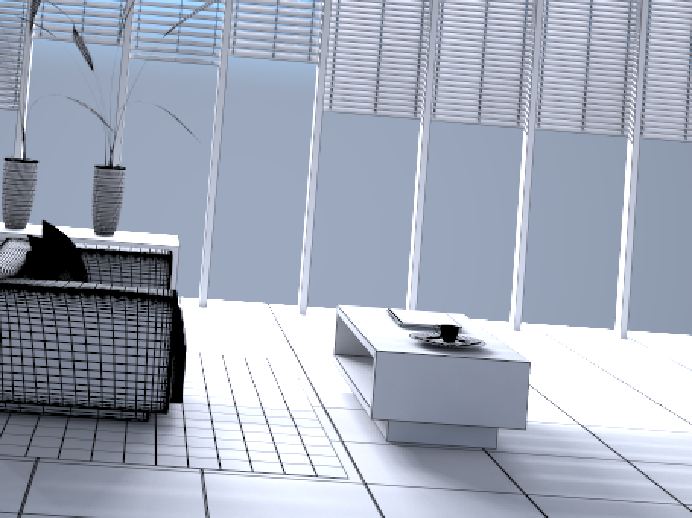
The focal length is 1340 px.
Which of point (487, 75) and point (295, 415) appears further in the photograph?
point (487, 75)

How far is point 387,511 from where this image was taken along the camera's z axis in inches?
192

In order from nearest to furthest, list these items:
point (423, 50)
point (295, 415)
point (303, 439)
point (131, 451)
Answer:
point (131, 451), point (303, 439), point (295, 415), point (423, 50)

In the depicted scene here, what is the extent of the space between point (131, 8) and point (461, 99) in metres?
2.32

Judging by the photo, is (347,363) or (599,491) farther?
(347,363)

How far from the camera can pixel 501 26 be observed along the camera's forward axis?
9109 millimetres

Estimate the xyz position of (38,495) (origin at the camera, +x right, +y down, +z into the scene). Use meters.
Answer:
(-1.03, 0.78, 4.62)

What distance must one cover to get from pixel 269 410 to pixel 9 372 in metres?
1.24

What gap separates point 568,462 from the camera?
5.83m

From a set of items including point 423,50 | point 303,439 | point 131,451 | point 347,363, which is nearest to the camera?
point 131,451

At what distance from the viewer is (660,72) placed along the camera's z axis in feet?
30.5

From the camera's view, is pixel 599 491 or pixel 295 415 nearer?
pixel 599 491

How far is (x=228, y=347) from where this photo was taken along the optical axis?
300 inches

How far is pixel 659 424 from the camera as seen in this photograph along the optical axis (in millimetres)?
6747

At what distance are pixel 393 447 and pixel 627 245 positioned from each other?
3.98m

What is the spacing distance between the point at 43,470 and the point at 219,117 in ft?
13.8

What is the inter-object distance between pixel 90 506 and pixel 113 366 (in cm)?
106

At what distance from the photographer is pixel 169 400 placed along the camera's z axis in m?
5.61

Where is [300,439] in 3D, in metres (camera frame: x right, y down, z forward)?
(-0.19, 0.73, 5.72)

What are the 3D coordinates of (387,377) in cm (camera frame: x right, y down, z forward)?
(16, 47, 572)

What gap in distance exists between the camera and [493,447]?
5923 mm

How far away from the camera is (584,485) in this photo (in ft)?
18.0

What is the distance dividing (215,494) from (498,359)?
149cm
